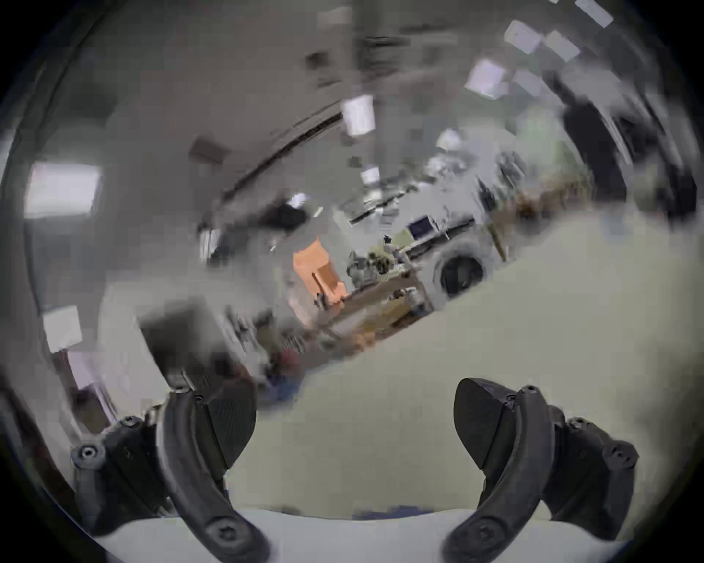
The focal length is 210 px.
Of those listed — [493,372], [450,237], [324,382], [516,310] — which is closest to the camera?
[493,372]

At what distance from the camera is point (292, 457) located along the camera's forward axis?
1.487ft

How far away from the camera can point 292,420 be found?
67.2 cm

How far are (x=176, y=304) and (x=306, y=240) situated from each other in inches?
170.02

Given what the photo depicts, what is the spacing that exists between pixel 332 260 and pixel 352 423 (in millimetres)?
6212

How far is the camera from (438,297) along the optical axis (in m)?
1.401

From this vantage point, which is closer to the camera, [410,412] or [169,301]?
[410,412]

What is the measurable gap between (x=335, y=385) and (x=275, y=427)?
0.316m

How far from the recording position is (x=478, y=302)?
2.257ft

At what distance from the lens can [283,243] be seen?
673.8 cm

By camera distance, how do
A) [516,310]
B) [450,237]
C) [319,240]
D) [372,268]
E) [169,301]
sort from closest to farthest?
[516,310], [450,237], [372,268], [169,301], [319,240]

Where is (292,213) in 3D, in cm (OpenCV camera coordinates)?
(-169.2, -194.5, 559.6)

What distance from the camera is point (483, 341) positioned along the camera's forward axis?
18.75 inches

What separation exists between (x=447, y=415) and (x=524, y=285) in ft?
1.669

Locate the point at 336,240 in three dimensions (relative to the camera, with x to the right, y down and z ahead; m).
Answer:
(-0.487, -1.319, 6.476)

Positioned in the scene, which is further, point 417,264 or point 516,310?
point 417,264

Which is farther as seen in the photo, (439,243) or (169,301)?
(169,301)

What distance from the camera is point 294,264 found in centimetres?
677.1

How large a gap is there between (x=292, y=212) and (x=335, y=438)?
5852 mm

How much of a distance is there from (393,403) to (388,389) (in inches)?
2.94

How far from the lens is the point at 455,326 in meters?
0.657

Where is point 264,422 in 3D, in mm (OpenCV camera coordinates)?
(-421, 669, 797)

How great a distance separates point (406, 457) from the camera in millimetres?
296
